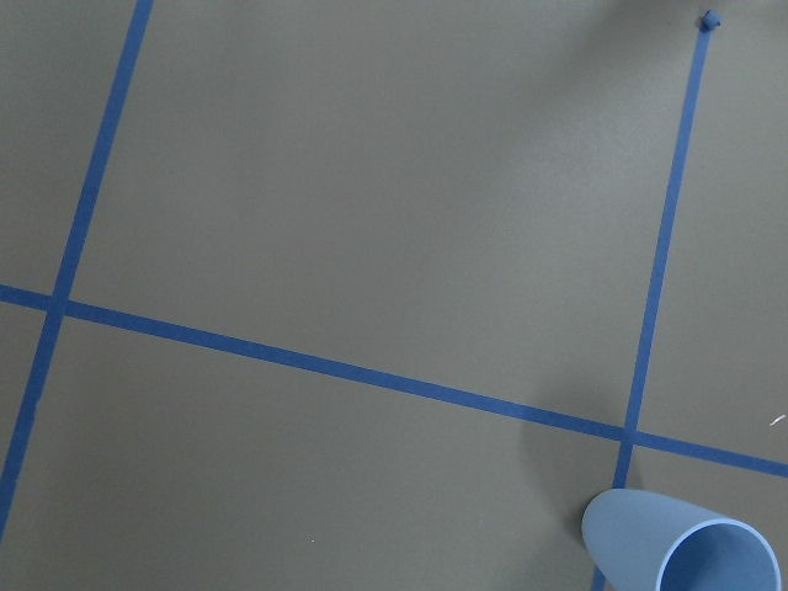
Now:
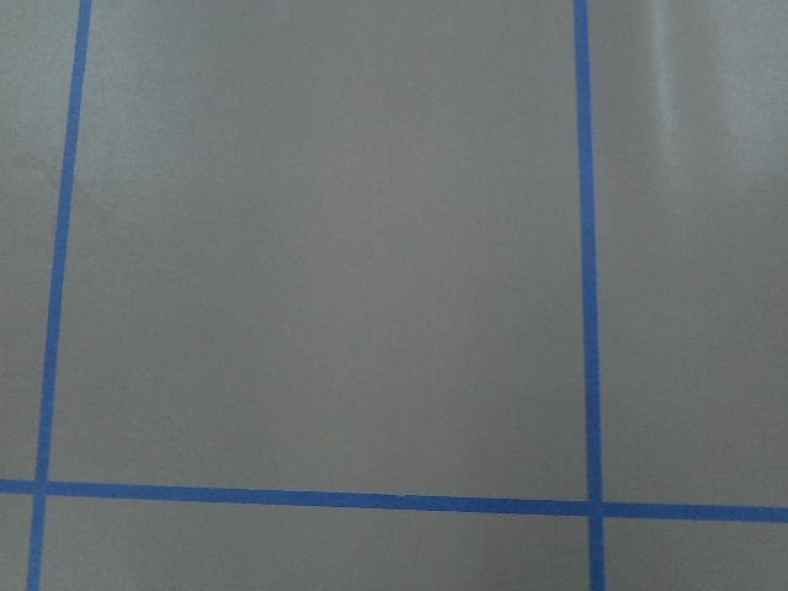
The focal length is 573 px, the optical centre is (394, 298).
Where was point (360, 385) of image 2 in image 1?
out of view
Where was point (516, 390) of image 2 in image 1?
[7, 164]
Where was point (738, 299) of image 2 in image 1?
[274, 132]
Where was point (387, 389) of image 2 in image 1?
out of view
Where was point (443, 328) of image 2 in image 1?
out of view
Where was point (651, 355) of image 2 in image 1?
[168, 164]
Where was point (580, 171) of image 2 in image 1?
out of view
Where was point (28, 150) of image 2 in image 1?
out of view
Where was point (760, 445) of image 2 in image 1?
[252, 278]
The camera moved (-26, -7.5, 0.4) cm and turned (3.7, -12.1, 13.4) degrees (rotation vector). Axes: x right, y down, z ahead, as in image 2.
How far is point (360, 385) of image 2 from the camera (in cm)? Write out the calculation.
Same point in image 1: out of view, so can't triangulate
Depth by eye ≈ 41.2 cm
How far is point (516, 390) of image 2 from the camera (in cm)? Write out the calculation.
Same point in image 1: (7, 164)
Lens distortion: small
With the camera's turn undone = (7, 164) rotated by (-3.7, 12.1, -13.4) degrees = (151, 284)
Shift in x = 151 − 516 = -365 px
Pixels from centre = 151 − 394 = -243 px
Depth = (focal length × move right − pixels from centre × move ahead) / shift = (573 × (-26) − (-243) × 0.4) / (-365) = (-14898 − (-97.2)) / (-365) = -14800.8 / (-365) = 40.6 cm
